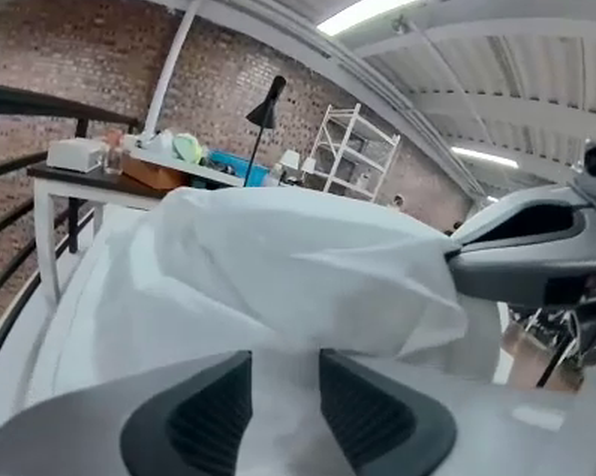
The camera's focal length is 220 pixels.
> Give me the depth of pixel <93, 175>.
Along the camera's viewing axis, pixel <93, 175> is 0.534 m out.
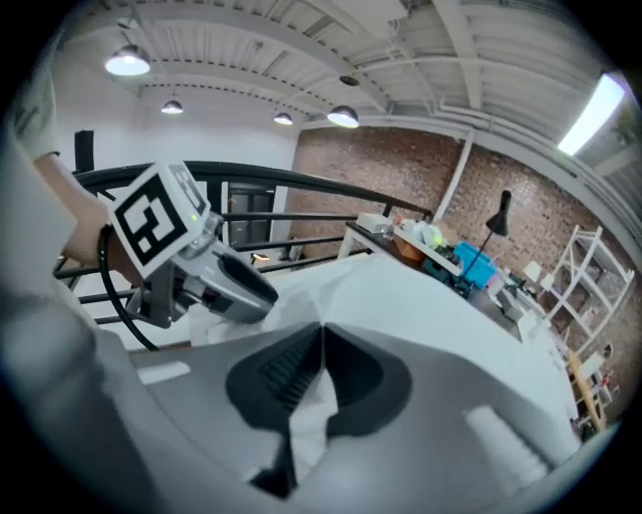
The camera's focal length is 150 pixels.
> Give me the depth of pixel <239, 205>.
Along the camera's viewing axis, pixel <239, 205> is 5.507 m out.
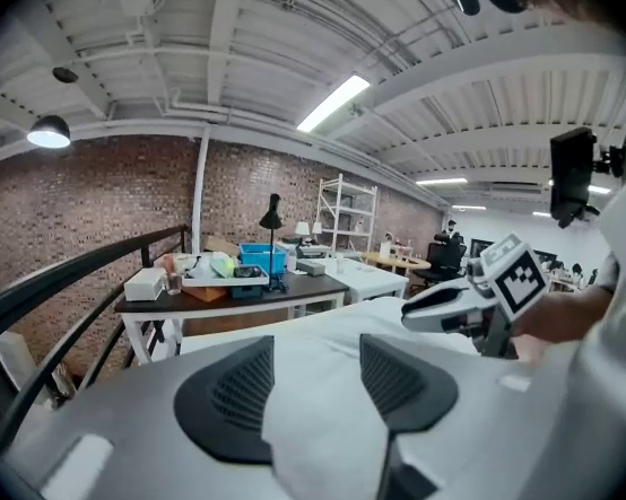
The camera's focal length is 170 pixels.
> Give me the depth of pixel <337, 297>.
Along the camera's viewing axis, pixel <337, 297> is 1.004 m out.
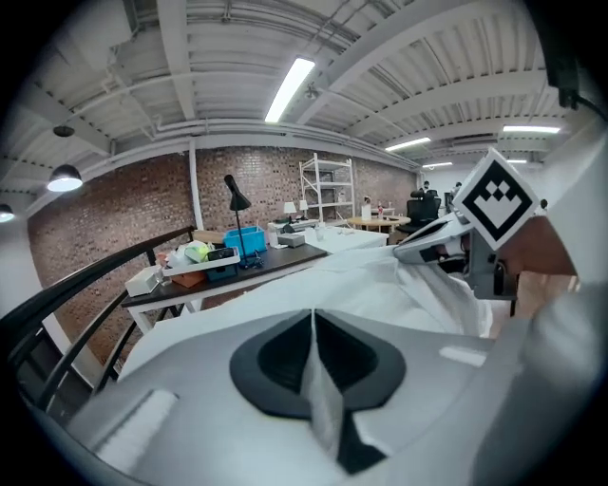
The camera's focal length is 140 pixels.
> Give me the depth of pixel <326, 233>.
Along the camera's viewing axis, pixel <326, 233> is 1.336 m out.
